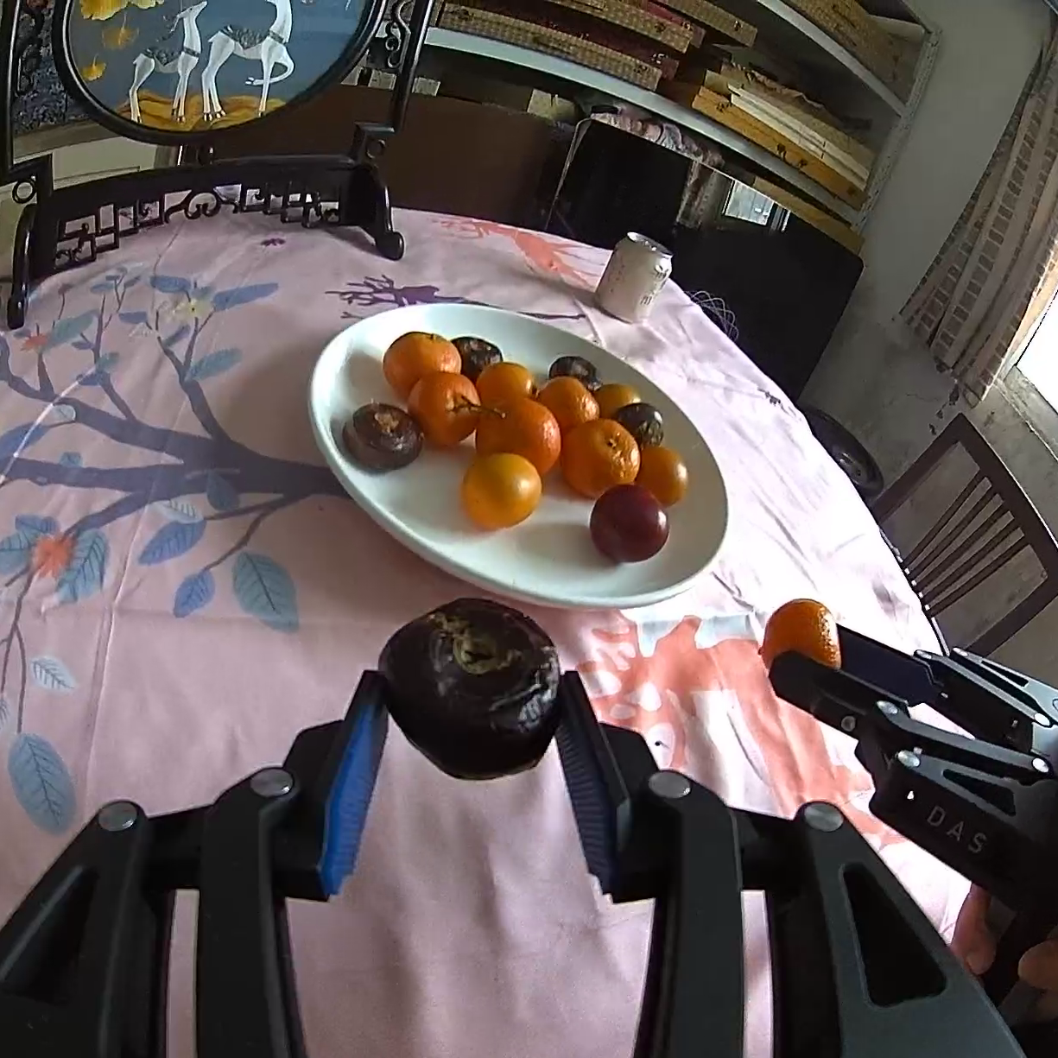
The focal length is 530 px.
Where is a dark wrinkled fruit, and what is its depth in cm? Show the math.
Position in the image: (470, 672)
Endpoints: (451, 602), (498, 776)
Size in pixels = sqrt((498 - 451)^2 + (776 - 602)^2) = 180 px
Actual size ≈ 4.1 cm
Distance from the camera = focal length * actual size / size in pixels = 530 * 4.1 / 180 = 12.1 cm
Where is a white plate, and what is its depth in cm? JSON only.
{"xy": [547, 559], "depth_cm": 26.5}
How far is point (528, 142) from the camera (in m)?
0.932
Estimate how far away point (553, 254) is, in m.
0.608
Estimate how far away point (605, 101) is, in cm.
94.3
